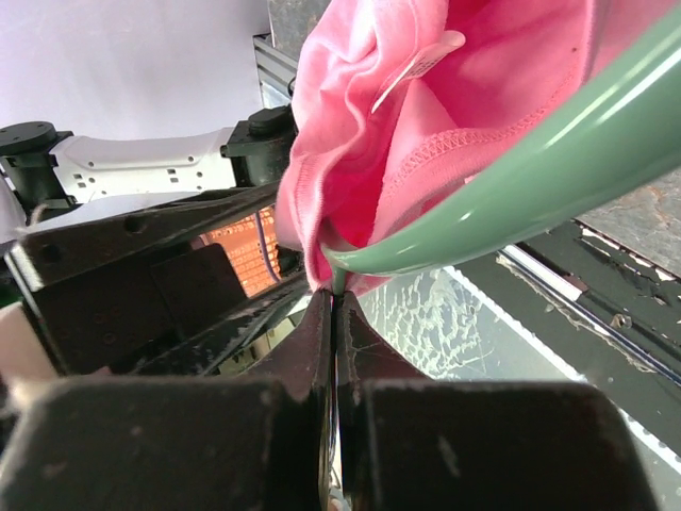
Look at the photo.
The distance from the camera to the point at (x=259, y=88) exceeds that to the point at (x=409, y=282) by 238 millimetres.
Between the point at (x=271, y=482) and the point at (x=660, y=230), the one more in the foreground is the point at (x=271, y=482).
A string stretched from the point at (x=661, y=491) to the point at (x=482, y=300) would measure 185 millimetres.
